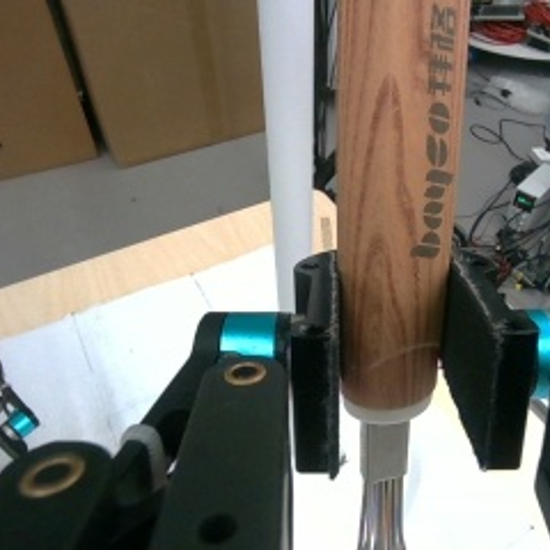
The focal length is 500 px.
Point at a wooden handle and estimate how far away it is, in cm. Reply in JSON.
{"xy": [402, 35], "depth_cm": 7.8}
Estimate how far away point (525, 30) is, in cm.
235.4
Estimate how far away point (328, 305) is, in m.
0.084
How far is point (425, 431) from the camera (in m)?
0.434
